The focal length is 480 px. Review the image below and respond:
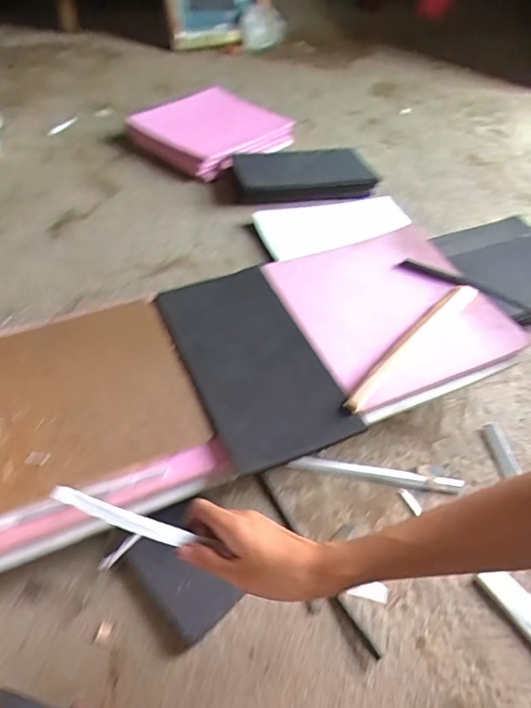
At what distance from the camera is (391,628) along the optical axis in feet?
1.54

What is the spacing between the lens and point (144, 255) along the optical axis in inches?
33.03

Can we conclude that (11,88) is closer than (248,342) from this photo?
No

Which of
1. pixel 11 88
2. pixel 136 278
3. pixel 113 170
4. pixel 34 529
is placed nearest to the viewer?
pixel 34 529

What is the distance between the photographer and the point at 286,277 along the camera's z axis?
66.0cm

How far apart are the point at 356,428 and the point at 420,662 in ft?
0.73

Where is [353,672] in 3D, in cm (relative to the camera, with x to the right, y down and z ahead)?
(8.1, 29.3, 44.2)

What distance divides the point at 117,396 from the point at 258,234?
19.18 inches

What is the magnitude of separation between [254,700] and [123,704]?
113mm

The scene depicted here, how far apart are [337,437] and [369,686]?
22.5 cm

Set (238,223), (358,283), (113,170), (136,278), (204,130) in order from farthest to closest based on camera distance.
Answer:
(204,130) → (113,170) → (238,223) → (136,278) → (358,283)

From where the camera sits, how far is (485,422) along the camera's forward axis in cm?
62.7

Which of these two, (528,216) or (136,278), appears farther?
(528,216)

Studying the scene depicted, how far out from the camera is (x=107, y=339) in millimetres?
575

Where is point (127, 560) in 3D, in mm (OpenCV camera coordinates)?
(-137, 205, 477)

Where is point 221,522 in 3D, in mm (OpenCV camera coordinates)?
(-35, 132, 377)

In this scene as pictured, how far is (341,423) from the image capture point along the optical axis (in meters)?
0.52

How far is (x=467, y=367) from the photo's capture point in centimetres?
58.7

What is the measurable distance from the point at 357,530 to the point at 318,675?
145mm

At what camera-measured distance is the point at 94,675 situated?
1.400ft

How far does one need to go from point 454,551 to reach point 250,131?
3.465ft

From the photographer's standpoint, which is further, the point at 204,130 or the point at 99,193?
the point at 204,130

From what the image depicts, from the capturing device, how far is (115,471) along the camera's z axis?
0.48m
